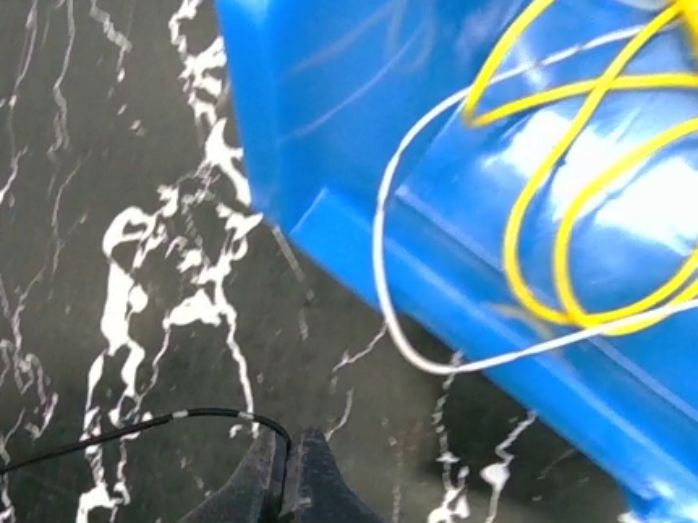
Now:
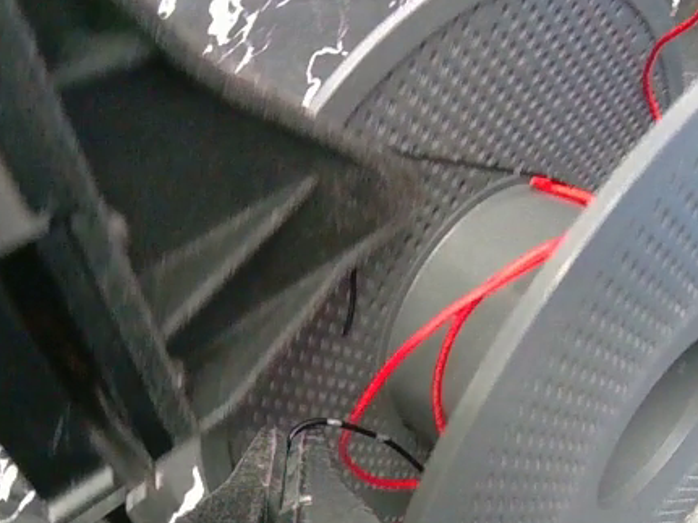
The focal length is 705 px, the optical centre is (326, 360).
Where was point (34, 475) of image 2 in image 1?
moved
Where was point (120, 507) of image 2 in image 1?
moved
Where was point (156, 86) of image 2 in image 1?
moved
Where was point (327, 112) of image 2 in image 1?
out of view
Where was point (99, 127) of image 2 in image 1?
out of view
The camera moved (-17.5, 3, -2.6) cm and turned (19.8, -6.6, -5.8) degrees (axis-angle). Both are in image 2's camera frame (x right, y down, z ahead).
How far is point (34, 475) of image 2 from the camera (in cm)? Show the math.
Same point in image 1: it moved, so can't triangulate
Depth ≈ 9.2 cm
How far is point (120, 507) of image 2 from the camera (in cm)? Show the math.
Same point in image 1: it moved, so can't triangulate
Depth ≈ 10.0 cm
